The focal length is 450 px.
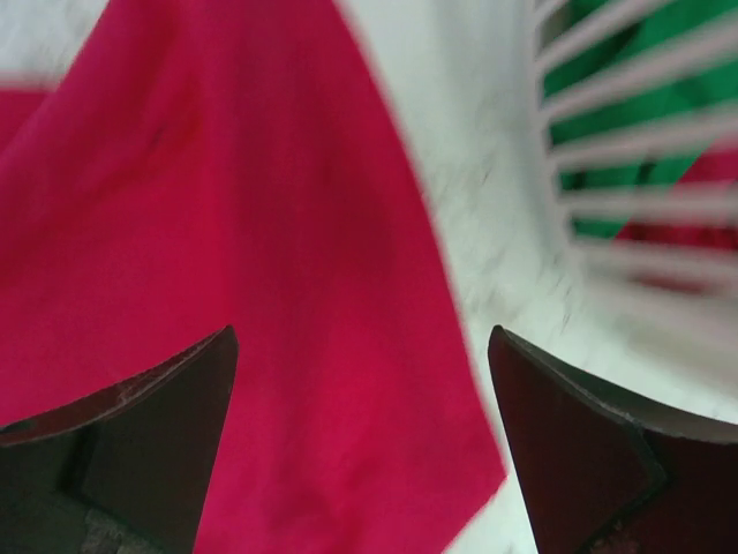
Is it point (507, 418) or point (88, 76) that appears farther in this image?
point (88, 76)

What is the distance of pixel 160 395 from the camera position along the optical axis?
0.312ft

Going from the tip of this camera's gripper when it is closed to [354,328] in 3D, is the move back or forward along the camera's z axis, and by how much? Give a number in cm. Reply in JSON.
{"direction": "forward", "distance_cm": 8.2}

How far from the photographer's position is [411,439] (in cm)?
24.5

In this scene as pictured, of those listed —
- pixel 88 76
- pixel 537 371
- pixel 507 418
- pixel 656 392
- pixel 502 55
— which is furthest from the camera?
pixel 656 392

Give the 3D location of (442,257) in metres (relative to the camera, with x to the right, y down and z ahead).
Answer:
(0.039, -0.010, 0.234)

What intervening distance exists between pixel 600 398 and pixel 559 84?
181mm

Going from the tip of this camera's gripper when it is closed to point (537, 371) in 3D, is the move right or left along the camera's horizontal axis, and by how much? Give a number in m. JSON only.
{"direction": "right", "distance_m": 0.043}

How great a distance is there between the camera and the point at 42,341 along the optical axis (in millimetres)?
203

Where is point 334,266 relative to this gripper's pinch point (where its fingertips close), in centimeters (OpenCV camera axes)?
(-1.4, -2.7, 7.5)

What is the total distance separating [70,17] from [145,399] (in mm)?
190

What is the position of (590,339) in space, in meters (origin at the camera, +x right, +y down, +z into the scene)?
(0.130, 0.036, 0.261)

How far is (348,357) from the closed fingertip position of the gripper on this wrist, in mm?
86

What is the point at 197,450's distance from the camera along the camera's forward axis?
4.54 inches

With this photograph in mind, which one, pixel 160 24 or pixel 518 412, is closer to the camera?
pixel 518 412

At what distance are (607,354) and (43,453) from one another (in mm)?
276

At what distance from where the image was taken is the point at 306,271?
0.728 ft

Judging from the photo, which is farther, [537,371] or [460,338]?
[460,338]

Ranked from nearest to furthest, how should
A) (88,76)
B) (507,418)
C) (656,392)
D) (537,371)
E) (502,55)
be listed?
(537,371) → (507,418) → (88,76) → (502,55) → (656,392)

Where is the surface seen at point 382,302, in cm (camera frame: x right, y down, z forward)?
(0.8, 1.3, 23.2)

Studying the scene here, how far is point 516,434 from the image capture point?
12.5cm

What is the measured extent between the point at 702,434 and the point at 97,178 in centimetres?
22.6

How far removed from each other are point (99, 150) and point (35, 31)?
0.178 feet

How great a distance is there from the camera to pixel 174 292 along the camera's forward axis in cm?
21.2

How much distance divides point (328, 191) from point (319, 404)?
10.8 centimetres

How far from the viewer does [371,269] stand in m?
0.228

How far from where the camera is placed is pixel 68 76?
18.9cm
